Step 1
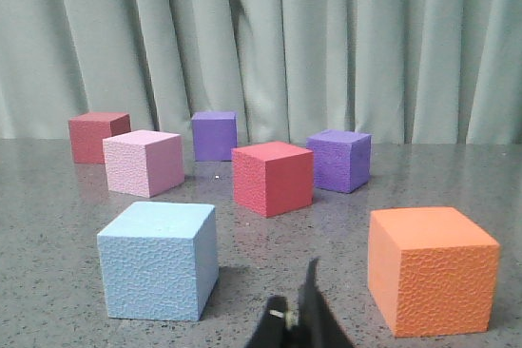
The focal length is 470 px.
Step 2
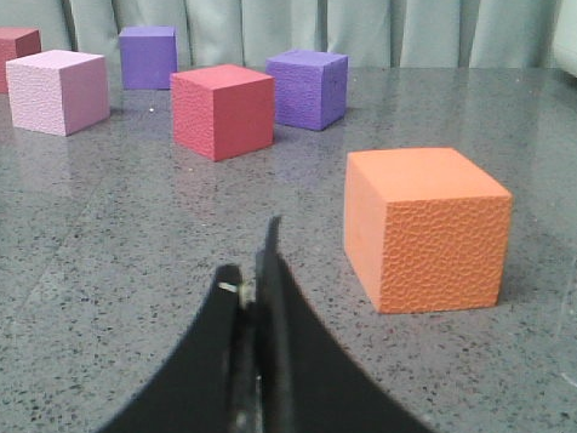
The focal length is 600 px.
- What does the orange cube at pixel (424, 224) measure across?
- 8.4 centimetres.
